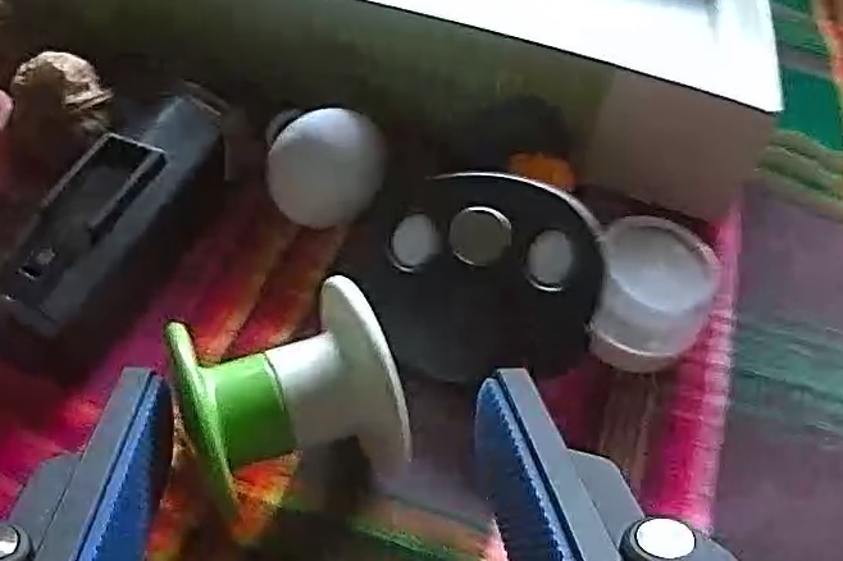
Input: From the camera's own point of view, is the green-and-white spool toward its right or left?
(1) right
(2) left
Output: 2
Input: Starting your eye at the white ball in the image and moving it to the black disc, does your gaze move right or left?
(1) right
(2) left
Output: 1
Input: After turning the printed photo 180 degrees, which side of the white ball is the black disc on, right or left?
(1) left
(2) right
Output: 1
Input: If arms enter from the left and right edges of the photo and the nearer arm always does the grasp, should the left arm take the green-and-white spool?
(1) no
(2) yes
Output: 2
